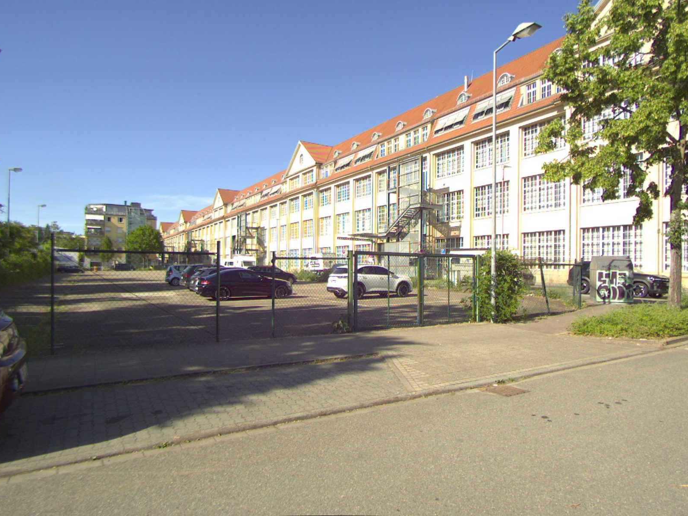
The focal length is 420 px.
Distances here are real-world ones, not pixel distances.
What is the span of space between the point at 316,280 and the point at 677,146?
2806 centimetres

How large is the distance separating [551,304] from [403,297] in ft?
20.1

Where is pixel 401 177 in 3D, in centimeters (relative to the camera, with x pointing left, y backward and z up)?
(-678, -5005, 906)

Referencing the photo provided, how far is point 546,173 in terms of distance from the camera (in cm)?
1152

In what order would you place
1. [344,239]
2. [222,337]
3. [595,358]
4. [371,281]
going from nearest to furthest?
[595,358]
[222,337]
[371,281]
[344,239]

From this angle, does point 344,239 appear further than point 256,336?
Yes

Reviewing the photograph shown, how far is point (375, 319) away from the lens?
11838mm

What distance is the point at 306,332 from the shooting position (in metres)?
9.78

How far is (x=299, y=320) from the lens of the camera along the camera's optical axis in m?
11.8

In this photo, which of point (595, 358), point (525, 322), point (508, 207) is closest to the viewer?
point (595, 358)

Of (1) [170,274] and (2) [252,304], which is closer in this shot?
(2) [252,304]

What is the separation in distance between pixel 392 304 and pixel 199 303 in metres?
7.78

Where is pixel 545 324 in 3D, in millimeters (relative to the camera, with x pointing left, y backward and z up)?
(-5099, -10849, -1606)

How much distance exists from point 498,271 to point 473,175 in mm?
37606

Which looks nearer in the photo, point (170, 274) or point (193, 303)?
point (193, 303)

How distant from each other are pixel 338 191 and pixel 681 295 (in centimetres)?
6180

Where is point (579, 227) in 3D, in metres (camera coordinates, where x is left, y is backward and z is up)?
(-20.50, -37.34, 2.58)

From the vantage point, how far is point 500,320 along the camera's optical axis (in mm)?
11440

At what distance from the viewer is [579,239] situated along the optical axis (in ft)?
122

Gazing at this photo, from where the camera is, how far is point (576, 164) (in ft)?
38.7

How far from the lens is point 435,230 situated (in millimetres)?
52047

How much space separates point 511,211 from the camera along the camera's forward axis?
42551 mm

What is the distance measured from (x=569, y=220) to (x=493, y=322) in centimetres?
3092
